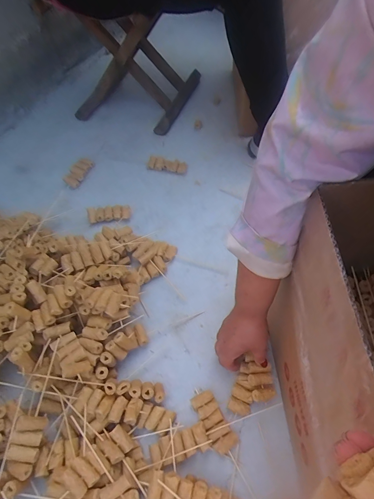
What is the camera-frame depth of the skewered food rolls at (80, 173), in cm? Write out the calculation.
Opposite edges: (88, 158), (68, 186)
True span across the view ≈ 8.9 cm
Apparent span = √((88 - 68)² + (186 - 158)²) = 34 px
Focal length ≈ 310 px
Depth = focal length · true span / apparent span = 310 · 8.9 / 34 = 81.1 cm
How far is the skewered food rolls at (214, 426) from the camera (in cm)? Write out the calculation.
Opposite edges: (207, 390), (222, 455)
True span across the view ≈ 10.7 cm
Apparent span = √((222 - 207)² + (455 - 390)²) = 67 px
Depth = focal length · true span / apparent span = 310 · 10.7 / 67 = 49.5 cm
